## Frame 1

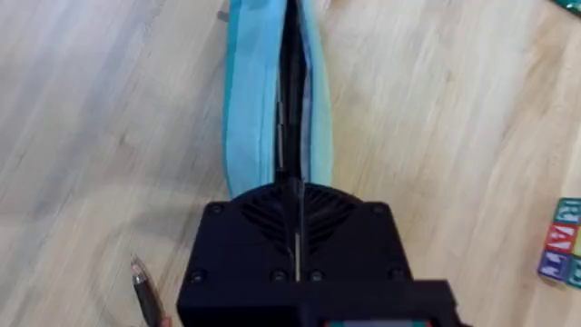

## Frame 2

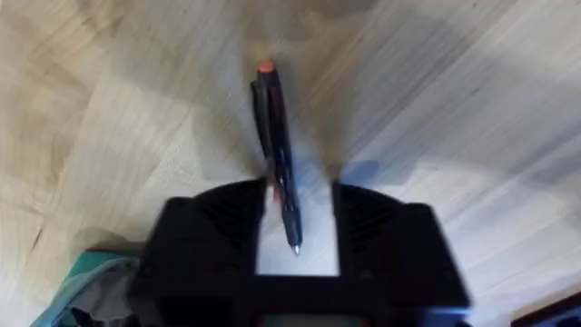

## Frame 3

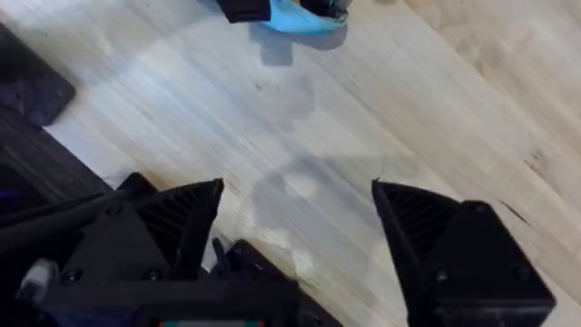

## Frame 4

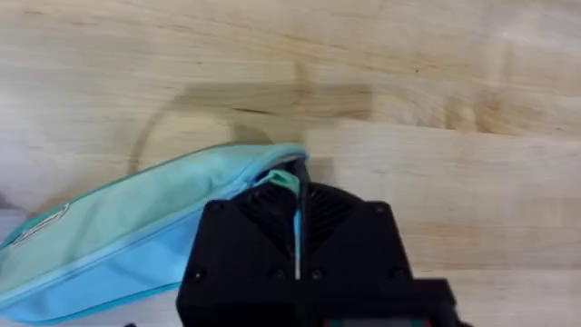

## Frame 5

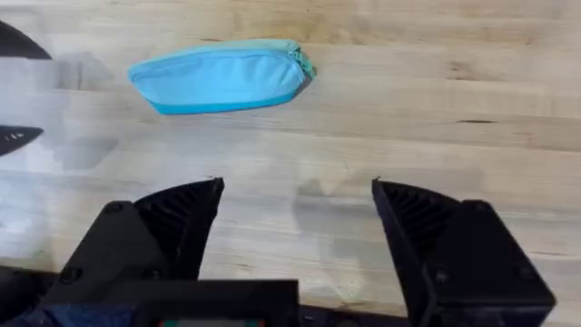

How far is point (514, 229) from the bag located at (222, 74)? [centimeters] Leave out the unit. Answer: 44.0
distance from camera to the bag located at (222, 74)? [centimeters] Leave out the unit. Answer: 43.6
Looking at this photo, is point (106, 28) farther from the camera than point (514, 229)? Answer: Yes.
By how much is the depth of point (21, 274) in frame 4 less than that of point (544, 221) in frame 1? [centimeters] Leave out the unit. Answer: 15.5
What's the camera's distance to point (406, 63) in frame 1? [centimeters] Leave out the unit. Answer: 34.3
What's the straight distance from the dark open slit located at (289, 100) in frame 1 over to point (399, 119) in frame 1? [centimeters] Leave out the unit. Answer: 15.1
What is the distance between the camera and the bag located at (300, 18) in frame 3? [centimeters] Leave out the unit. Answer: 35.5
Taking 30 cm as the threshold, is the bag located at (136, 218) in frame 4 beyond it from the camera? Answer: No.
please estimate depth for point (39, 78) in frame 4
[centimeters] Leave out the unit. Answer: 24.8
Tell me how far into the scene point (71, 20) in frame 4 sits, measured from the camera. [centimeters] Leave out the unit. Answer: 25.0
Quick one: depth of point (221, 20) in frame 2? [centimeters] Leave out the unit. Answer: 14.7
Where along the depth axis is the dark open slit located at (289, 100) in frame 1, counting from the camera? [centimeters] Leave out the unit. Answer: 23.5
